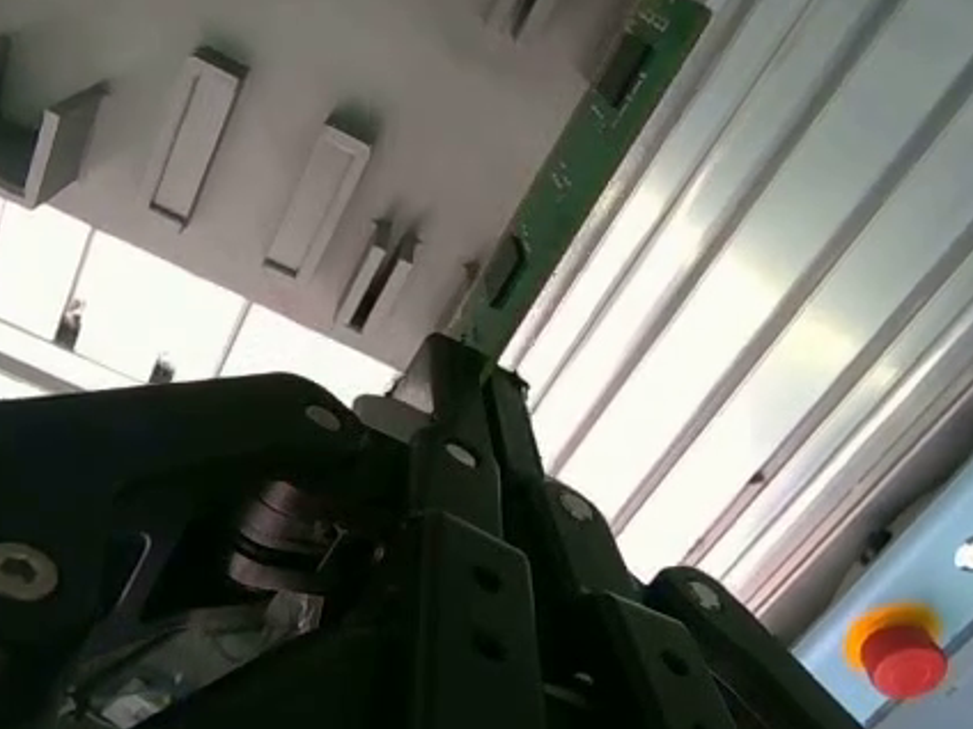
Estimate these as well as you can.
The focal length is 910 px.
width of the red button in scene: 1.1 in
the red button distance from lens: 13.7 in
